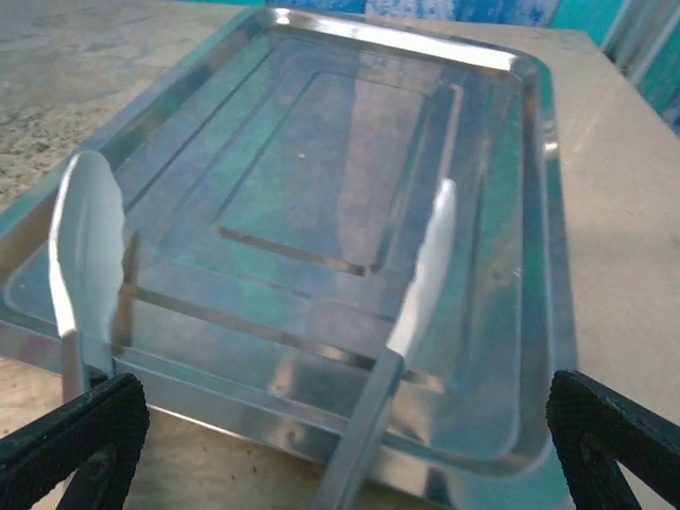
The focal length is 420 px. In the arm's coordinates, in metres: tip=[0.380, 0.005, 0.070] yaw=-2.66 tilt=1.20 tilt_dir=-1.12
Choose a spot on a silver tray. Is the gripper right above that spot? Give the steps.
Silver tray: pixel (393, 32)
Spot straight below the gripper: (332, 456)
Gap right in the picture ≈ 0.044 m
Gap up in the picture ≈ 0.337 m
Picture right, in the arm's axes = (cos(yaw), sin(yaw)) = (cos(-2.66), sin(-2.66)) = (-0.886, -0.463)
Picture up, in the arm's axes = (-sin(yaw), cos(yaw)) = (0.463, -0.886)
Move = gap right × picture right + gap up × picture up = 0.044 × (-0.886, -0.463) + 0.337 × (0.463, -0.886) = (0.117, -0.319) m
Target = tip + move = (0.380, 0.005) + (0.117, -0.319) = (0.497, -0.314) m
Distance to move = √(0.117² + (-0.319)²) = 0.340 m
Lined up (within 0.02 m)? 0.340 ≥ 0.02, so no
